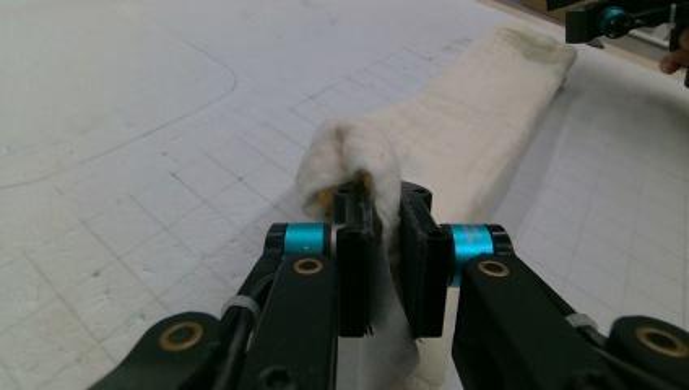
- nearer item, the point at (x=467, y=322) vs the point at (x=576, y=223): point at (x=467, y=322)
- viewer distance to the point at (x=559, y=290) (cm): 15.5
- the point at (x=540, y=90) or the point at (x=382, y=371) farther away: point at (x=540, y=90)
